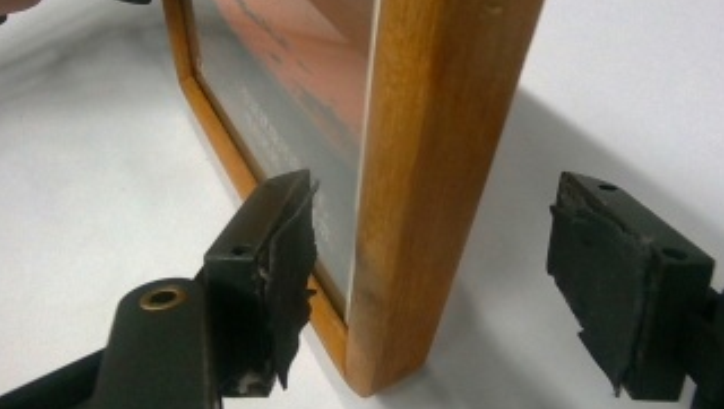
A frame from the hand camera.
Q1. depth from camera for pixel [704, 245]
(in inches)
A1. 5.4 in

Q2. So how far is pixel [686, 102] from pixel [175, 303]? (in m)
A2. 0.177 m

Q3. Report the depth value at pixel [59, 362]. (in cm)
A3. 17.7 cm

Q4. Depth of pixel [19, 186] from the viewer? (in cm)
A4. 23.9 cm

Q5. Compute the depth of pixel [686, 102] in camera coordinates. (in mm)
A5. 165 mm

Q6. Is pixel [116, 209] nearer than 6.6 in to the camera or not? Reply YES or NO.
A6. NO

